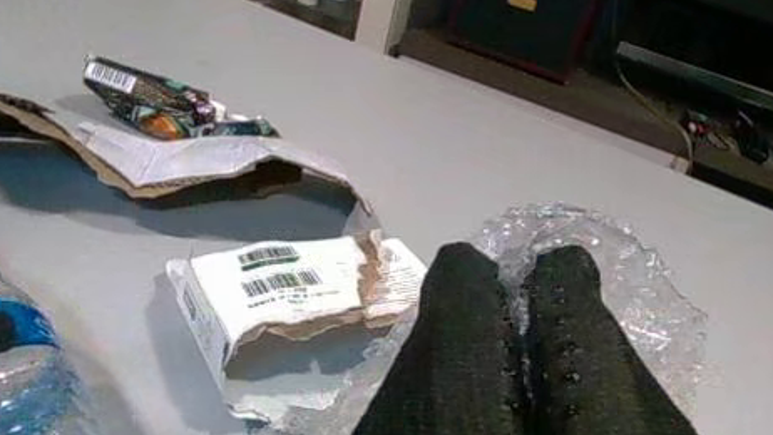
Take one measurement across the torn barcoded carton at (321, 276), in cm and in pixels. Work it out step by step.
True size ≈ 10.2 cm
Opposite edges: (189, 327), (403, 246)
Apparent size = sqrt((403 - 189)^2 + (327 - 246)^2) = 229 px
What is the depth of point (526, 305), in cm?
8.6
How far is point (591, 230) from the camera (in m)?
0.115
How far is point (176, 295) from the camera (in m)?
0.300
